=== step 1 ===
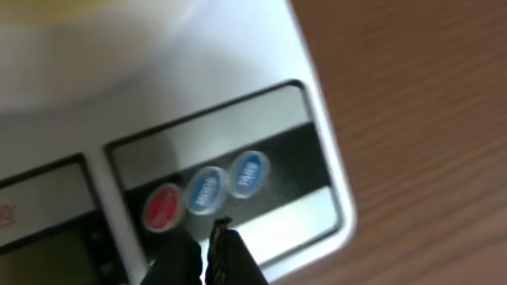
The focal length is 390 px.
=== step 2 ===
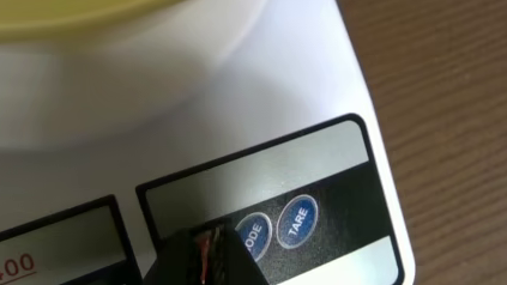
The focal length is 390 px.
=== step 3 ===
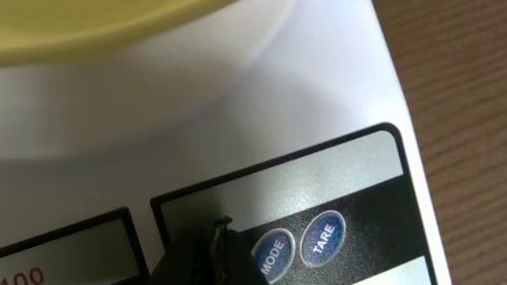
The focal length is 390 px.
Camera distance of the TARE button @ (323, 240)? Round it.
The TARE button @ (323, 240) sits about 0.11 meters away.
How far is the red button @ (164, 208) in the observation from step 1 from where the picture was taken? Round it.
Somewhere near 0.12 meters.
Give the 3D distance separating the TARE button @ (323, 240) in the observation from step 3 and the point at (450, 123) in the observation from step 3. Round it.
Roughly 0.07 meters.
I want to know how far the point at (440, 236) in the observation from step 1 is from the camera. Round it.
The point at (440, 236) in the observation from step 1 sits about 0.17 meters away.
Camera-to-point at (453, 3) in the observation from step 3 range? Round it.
I'd estimate 0.14 meters.
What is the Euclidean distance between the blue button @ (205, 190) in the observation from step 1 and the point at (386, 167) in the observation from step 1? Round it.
Close to 0.08 meters.
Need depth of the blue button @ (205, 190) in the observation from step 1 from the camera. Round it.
0.12 meters or so.
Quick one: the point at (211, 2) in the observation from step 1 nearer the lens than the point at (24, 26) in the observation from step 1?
No
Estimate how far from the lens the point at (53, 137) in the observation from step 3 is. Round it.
Around 0.08 meters.
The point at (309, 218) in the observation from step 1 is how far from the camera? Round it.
That's 0.14 meters.
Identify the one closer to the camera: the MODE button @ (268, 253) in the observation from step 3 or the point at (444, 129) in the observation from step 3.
Going with the MODE button @ (268, 253) in the observation from step 3.
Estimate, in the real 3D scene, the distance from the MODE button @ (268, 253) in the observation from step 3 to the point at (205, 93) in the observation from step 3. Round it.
Best guess: 0.04 meters.
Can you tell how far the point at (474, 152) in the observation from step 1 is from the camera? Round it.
Looks like 0.18 meters.
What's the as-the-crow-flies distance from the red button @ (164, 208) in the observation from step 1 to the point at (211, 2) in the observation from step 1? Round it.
roughly 0.07 meters
